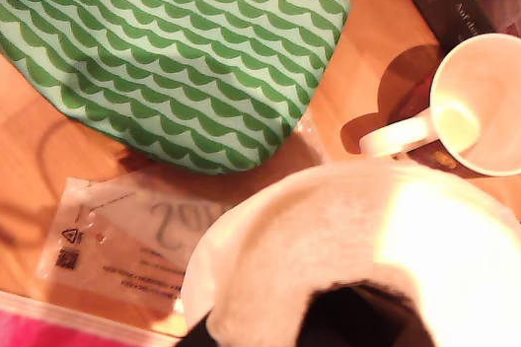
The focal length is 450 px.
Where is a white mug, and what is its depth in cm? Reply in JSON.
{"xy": [493, 101], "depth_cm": 29.7}
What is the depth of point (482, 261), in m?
0.095
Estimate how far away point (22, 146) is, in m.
0.301
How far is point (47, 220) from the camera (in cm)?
30.0
